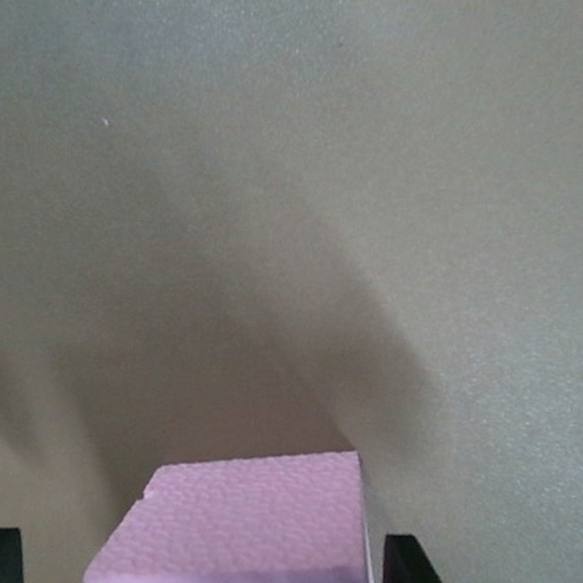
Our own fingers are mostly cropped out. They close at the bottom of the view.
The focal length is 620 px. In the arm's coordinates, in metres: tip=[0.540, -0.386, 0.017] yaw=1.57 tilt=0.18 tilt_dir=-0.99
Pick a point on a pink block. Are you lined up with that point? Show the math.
Pink block: at (238, 580)
Spot straight below the gripper: (204, 565)
Offset right in the image: about 0.015 m
Offset up in the image: about 0.018 m (as if seen from straight overhead; perspective puts the point's pixel below the landing spot)
Image right, in the arm's axes = (cos(yaw), sin(yaw)) = (cos(1.57), sin(1.57)) = (0.001, 1.000)
Image up, in the arm's axes = (-sin(yaw), cos(yaw)) = (-1.000, 0.001)
Move = offset right * image right + offset up * image up = 0.015 * (0.001, 1.000) + 0.018 * (-1.000, 0.001) = (-0.018, 0.015) m
Target = tip + move = (0.540, -0.386) + (-0.018, 0.015) = (0.522, -0.371) m
Length of the move = sqrt((-0.018)^2 + 0.015^2) = 0.023 m
Lined up (within 0.02 m)? 0.023 >= 0.02, so no
